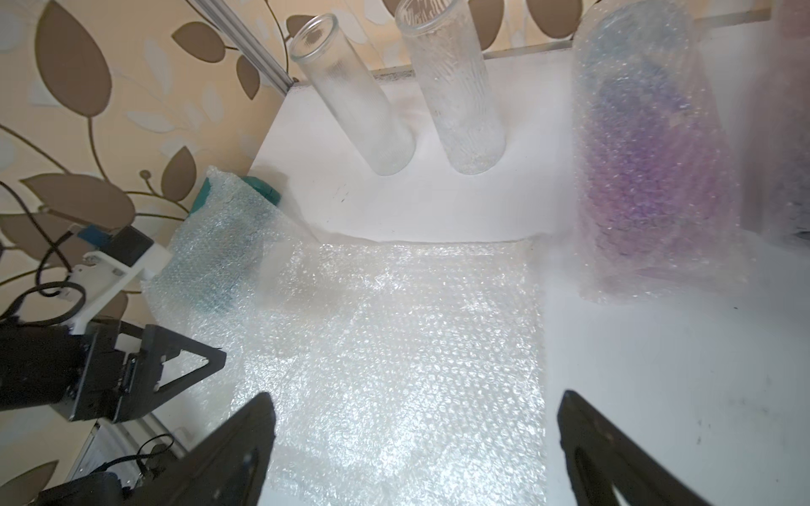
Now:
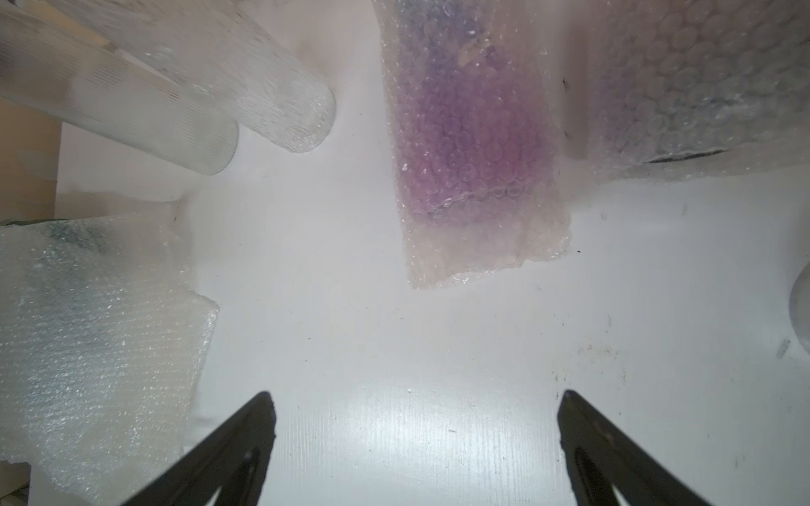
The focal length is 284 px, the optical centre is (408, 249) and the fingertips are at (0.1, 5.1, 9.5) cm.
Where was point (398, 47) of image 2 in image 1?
[607, 108]
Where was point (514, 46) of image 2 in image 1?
[714, 121]
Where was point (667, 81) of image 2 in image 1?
out of view
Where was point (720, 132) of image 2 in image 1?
out of view
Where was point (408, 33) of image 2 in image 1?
[622, 100]
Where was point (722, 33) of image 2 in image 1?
out of view
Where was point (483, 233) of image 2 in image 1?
[669, 248]
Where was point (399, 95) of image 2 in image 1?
[607, 138]
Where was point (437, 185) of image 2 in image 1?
[642, 202]
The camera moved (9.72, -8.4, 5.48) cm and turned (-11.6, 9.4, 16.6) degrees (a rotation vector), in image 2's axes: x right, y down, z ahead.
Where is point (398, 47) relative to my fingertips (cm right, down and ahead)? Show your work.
In image 1: (607, 108)
Lens distortion: small
With the camera's turn undone = (607, 108) rotated by (11.6, -9.4, -16.6) degrees = (510, -5)
Disparity in x = 510 − 398 = 112 px
Pixels from centre = 510 − 408 = 102 px
Depth = (focal length × move right − pixels from centre × move ahead) / disparity = (284 × 9.72 − 102 × 5.48) / 112 = (2760.48 − 558.96) / 112 = 2201.52 / 112 = 19.7 cm
Right of the camera ≈ -0.8 cm
Down from the camera ≈ -13.1 cm
From the fingertips = (right, down, depth) − fingertips = (-0.8, -13.1, 19.7) − (0.1, 5.1, 9.5) = (-0.9, -18.2, 10.2) cm
Between the fingers? no
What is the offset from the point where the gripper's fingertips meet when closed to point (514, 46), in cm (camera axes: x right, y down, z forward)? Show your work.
In image 1: (714, 121)
Lens distortion: small
With the camera's turn undone = (714, 121) rotated by (11.6, -9.4, -16.6) degrees = (608, -10)
Disparity in x = 608 − 514 = 94 px
Pixels from centre = 608 − 408 = 200 px
Depth = (focal length × move right − pixels from centre × move ahead) / disparity = (284 × 9.72 − 200 × 5.48) / 94 = (2760.48 − 1096) / 94 = 1664.48 / 94 = 17.7 cm
Right of the camera ≈ 6.6 cm
Down from the camera ≈ -11.8 cm
From the fingertips = (right, down, depth) − fingertips = (6.6, -11.8, 17.7) − (0.1, 5.1, 9.5) = (6.5, -16.9, 8.2) cm
Between the fingers? no
